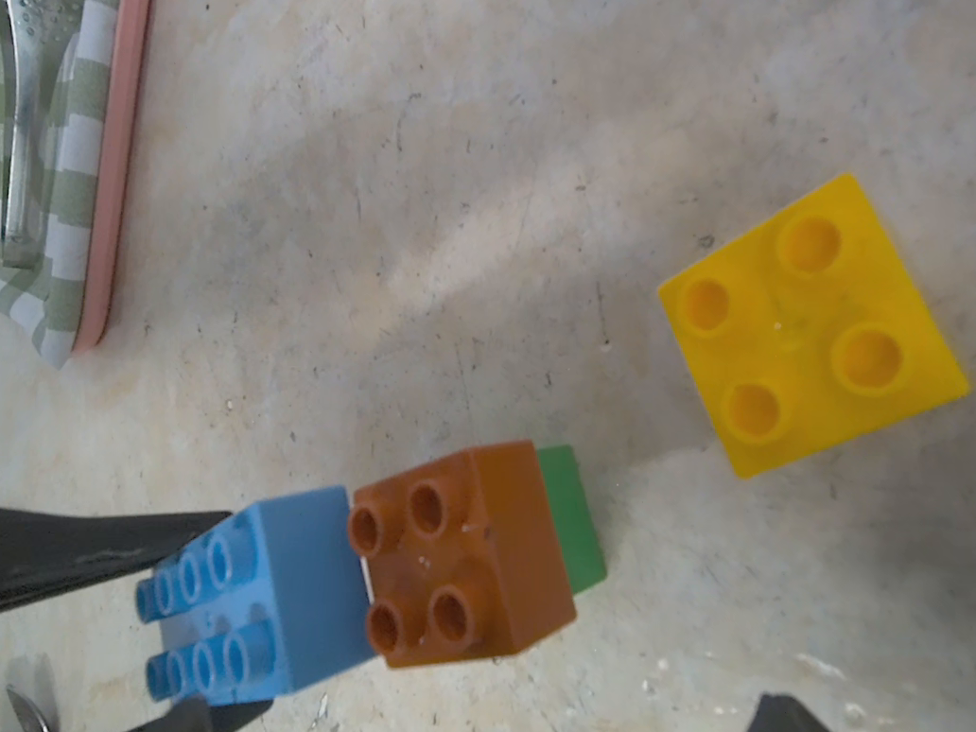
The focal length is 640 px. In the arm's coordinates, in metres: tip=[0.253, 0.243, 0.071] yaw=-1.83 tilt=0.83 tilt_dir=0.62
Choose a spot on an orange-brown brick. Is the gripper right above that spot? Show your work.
Orange-brown brick: at (454, 534)
Going straight down, the gripper lands at: (668, 600)
Gap right in the image ≈ -0.010 m
Gap up in the image ≈ 0.022 m
Image right, in the arm's axes = (cos(yaw), sin(yaw)) = (cos(-1.83), sin(-1.83)) = (-0.256, -0.967)
Image up, in the arm's axes = (-sin(yaw), cos(yaw)) = (0.967, -0.256)
Move = gap right × image right + gap up × image up = -0.010 × (-0.256, -0.967) + 0.022 × (0.967, -0.256) = (0.024, 0.004) m
Target = tip + move = (0.253, 0.243) + (0.024, 0.004) = (0.277, 0.247) m
Length of the move = √(0.024² + 0.004²) = 0.024 m
Lined up (within 0.02 m)? 0.024 ≥ 0.02, so no
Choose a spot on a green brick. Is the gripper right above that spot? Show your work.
Green brick: at (586, 569)
Going straight down, the gripper lands at: (668, 600)
Gap right in the image ≈ -0.016 m
Gap up in the image ≈ 0.005 m
Image right, in the arm's axes = (cos(yaw), sin(yaw)) = (cos(-1.83), sin(-1.83)) = (-0.256, -0.967)
Image up, in the arm's axes = (-sin(yaw), cos(yaw)) = (0.967, -0.256)
Move = gap right × image right + gap up × image up = -0.016 × (-0.256, -0.967) + 0.005 × (0.967, -0.256) = (0.009, 0.014) m
Target = tip + move = (0.253, 0.243) + (0.009, 0.014) = (0.262, 0.257) m
Length of the move = √(0.009² + 0.014²) = 0.017 m
Lined up (within 0.02 m)? 0.017 < 0.02, so yes
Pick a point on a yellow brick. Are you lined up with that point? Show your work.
Yellow brick: at (819, 357)
Going straight down, the gripper lands at: (668, 600)
Gap right in the image ≈ 0.040 m
Gap up in the image ≈ 0.050 m
Image right, in the arm's axes = (cos(yaw), sin(yaw)) = (cos(-1.83), sin(-1.83)) = (-0.256, -0.967)
Image up, in the arm's axes = (-sin(yaw), cos(yaw)) = (0.967, -0.256)
Move = gap right × image right + gap up × image up = 0.040 × (-0.256, -0.967) + 0.050 × (0.967, -0.256) = (0.038, -0.051) m
Target = tip + move = (0.253, 0.243) + (0.038, -0.051) = (0.291, 0.192) m
Length of the move = √(0.038² + (-0.051)²) = 0.064 m
Lined up (within 0.02 m)? 0.064 ≥ 0.02, so no
